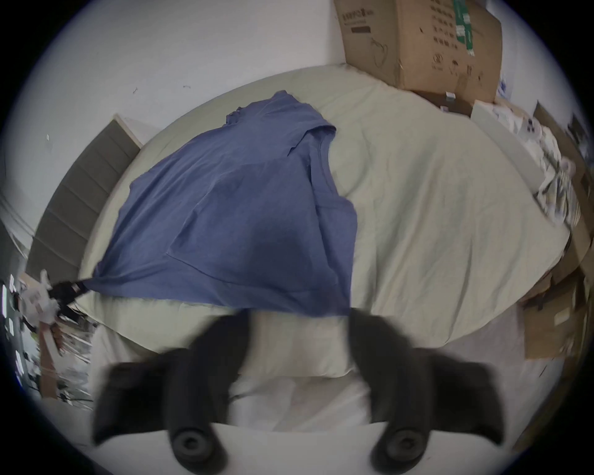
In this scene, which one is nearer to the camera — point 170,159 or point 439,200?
point 439,200

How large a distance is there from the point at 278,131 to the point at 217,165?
140 millimetres

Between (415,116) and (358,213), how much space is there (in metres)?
0.317

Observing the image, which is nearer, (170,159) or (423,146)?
(423,146)

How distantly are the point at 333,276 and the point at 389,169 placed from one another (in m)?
0.170

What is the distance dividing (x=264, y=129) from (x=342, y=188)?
0.245 m

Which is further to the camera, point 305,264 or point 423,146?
point 423,146

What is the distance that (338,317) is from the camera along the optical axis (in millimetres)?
149

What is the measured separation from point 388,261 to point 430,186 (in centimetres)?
13.1

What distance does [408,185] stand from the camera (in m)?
0.194

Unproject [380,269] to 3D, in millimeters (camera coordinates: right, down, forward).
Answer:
(82, 31, 158)

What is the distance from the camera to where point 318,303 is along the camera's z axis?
0.152 m

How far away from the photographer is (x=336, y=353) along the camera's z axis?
0.444 feet

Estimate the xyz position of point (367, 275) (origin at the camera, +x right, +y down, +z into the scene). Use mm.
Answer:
(69, 36, 160)

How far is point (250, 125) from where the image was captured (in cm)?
36.3

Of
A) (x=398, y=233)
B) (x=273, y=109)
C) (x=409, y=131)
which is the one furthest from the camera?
(x=273, y=109)

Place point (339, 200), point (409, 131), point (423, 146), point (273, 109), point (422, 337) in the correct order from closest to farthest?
point (422, 337) < point (339, 200) < point (423, 146) < point (409, 131) < point (273, 109)

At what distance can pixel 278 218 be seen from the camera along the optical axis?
0.201 m

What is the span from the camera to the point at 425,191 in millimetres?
184

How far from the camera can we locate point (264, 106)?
0.402 metres

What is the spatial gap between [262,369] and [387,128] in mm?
405

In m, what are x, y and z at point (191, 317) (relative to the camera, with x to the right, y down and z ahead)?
(-0.131, 0.100, 0.180)

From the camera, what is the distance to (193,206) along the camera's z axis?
0.267 metres
